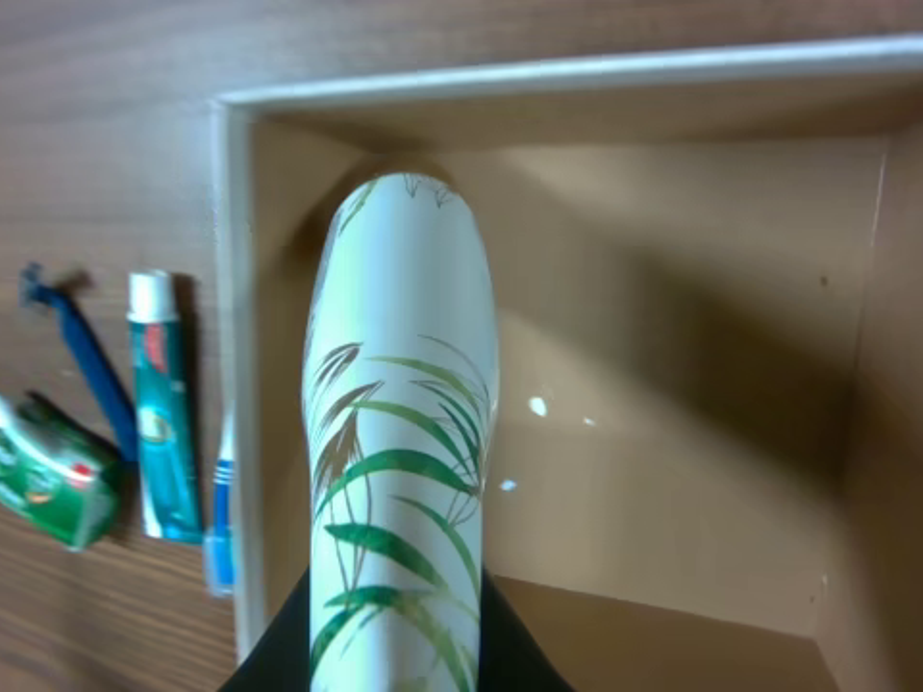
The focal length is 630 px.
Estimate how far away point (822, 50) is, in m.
0.120
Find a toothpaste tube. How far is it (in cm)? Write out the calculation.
Position in the image: (162, 414)
Edge pixels: (137, 411), (187, 406)
Apparent size = √((187 − 137)² + (411 − 406)²) = 50 px
Actual size ≈ 2.5 cm
Depth = focal length × actual size ÷ apparent size = 630 × 2.5 ÷ 50 = 31.5 cm
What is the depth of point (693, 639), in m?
0.232
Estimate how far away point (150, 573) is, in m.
0.353
